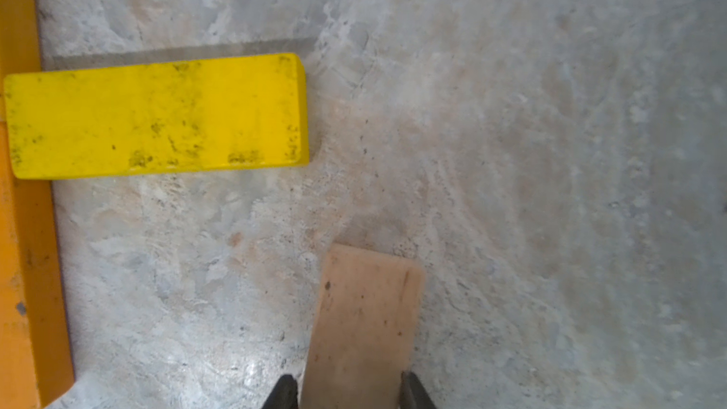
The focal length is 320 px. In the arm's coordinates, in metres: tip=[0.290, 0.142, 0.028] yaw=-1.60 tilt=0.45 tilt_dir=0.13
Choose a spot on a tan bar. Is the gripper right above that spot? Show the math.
Tan bar: pixel (365, 322)
Going straight down, the gripper lands at: (346, 386)
Offset right in the image ≈ 0.006 m
Offset up in the image ≈ 0.017 m
Image right, in the arm's axes = (cos(yaw), sin(yaw)) = (cos(-1.60), sin(-1.60)) = (-0.029, -1.000)
Image up, in the arm's axes = (-sin(yaw), cos(yaw)) = (1.000, -0.029)
Move = offset right * image right + offset up * image up = 0.006 * (-0.029, -1.000) + 0.017 * (1.000, -0.029) = (0.017, -0.006) m
Target = tip + move = (0.290, 0.142) + (0.017, -0.006) = (0.307, 0.136) m
Length of the move = sqrt(0.017^2 + (-0.006)^2) = 0.018 m
Lined up (within 0.02 m)? 0.018 < 0.02, so yes
